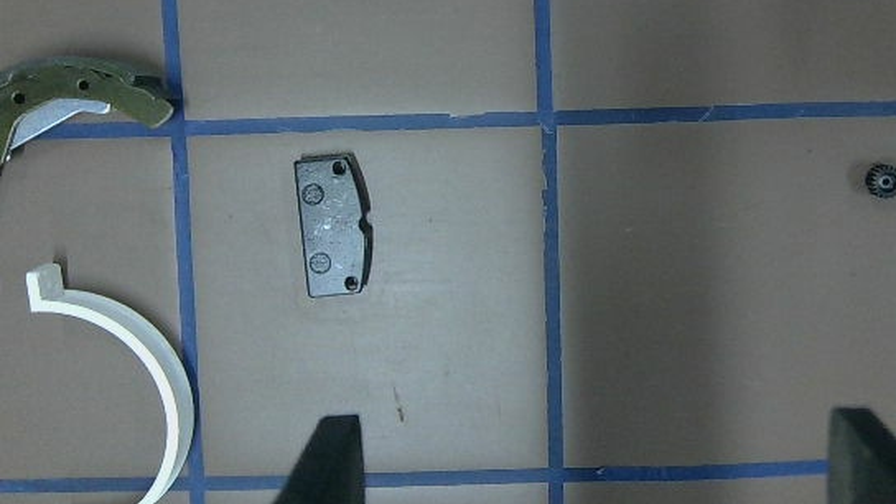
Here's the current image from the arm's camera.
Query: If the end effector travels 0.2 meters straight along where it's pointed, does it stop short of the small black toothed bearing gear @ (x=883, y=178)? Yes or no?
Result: yes
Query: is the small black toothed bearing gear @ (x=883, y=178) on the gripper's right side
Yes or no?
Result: yes
